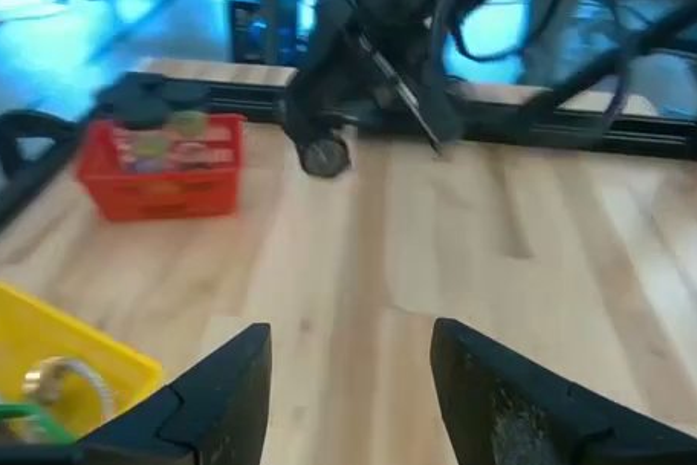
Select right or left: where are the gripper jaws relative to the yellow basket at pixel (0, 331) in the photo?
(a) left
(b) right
(b) right

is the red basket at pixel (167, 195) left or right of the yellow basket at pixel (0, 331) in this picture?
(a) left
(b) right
(b) right

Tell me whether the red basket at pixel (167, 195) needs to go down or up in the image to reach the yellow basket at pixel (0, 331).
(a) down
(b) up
(a) down

